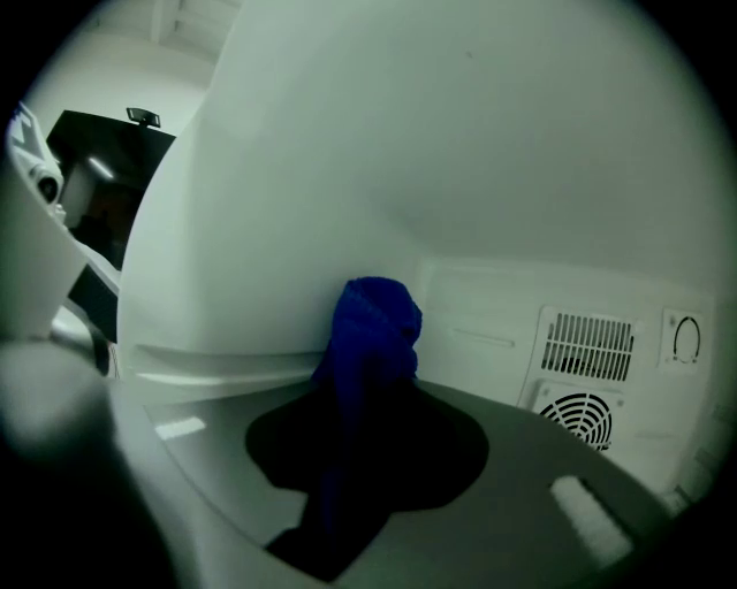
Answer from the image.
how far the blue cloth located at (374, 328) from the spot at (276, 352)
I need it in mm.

Roughly 51 mm.

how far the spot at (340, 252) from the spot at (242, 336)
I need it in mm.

Roughly 67 mm.

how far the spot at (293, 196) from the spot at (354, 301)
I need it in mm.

Roughly 60 mm.

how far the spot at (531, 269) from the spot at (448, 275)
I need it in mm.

Roughly 76 mm.

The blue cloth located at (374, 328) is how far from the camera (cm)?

8.6 cm from the camera.

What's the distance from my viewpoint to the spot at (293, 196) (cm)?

7.0 cm from the camera.

